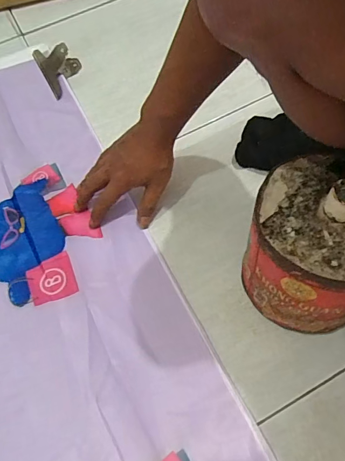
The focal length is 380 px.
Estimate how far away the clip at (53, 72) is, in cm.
67.5
